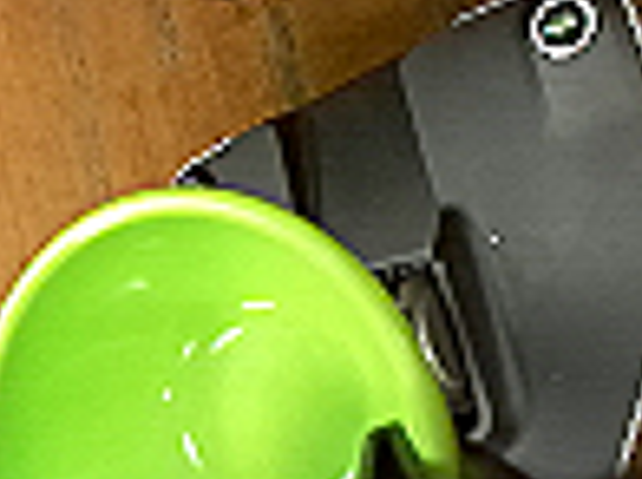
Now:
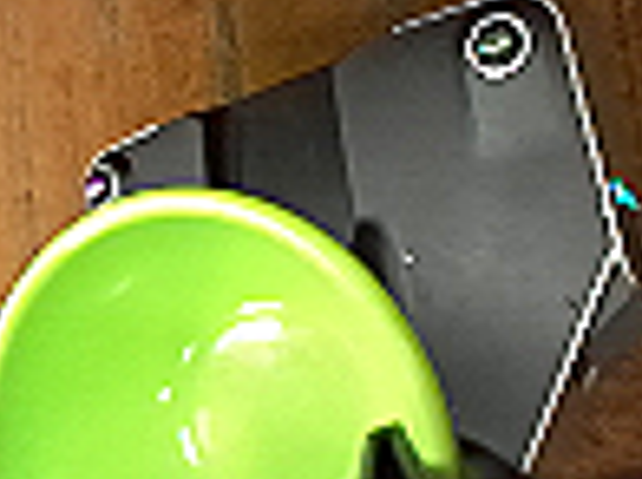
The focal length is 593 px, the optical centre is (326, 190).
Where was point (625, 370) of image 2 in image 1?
out of view
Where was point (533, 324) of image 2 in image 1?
[626, 292]
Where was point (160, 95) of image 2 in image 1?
[226, 105]
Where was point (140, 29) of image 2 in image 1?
[199, 44]
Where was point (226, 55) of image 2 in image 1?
[285, 61]
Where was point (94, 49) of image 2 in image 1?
[157, 68]
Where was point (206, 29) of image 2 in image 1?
[263, 37]
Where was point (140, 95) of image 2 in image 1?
[207, 107]
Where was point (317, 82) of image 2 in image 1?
[383, 78]
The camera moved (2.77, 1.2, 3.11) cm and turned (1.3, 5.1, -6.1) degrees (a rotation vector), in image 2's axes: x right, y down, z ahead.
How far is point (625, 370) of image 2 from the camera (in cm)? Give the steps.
Match in image 1: out of view, so can't triangulate
Depth by eye: about 73.2 cm
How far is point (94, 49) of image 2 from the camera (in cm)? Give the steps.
Match in image 1: (157, 68)
Lens distortion: small
Without the rotation = (157, 68) rotated by (-1.3, -5.1, 6.1) degrees = (113, 58)
Shift in x = 113 - 94 = 19 px
Pixels from centre = 113 - 326 = -213 px
Depth = (focal length * move right - pixels from centre * move ahead) / shift = (593 * 2.77 - (-213) * 3.11) / 19 = (1642.61 - (-662.43)) / 19 = 2305.04 / 19 = 121.3 cm
